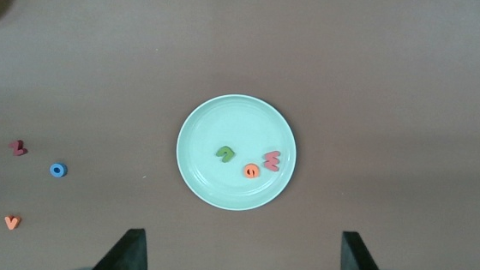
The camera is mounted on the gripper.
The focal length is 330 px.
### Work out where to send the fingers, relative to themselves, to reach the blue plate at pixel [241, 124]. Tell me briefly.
Shift 32 mm left, 2 mm up and 399 mm forward.

